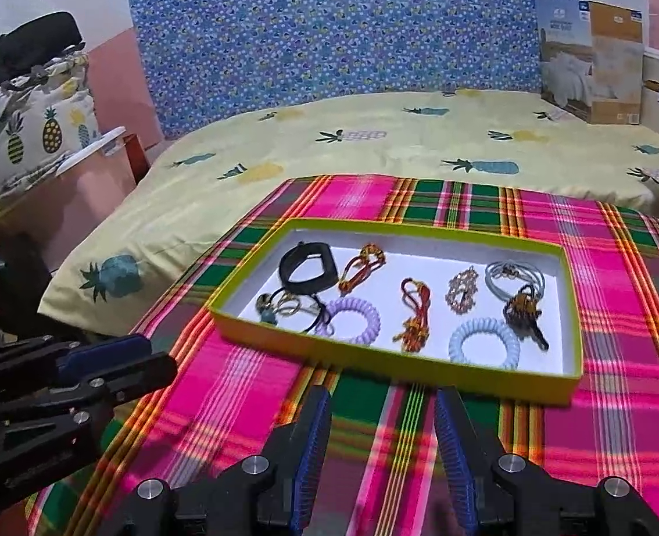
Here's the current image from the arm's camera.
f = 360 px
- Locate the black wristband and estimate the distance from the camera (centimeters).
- (305,264), 36.2 cm
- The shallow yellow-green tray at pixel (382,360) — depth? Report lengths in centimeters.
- 22.2 cm
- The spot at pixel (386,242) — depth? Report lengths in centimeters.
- 34.9 cm
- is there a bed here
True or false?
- True
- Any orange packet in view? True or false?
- False
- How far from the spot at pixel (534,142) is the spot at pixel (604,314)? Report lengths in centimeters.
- 76.8 cm
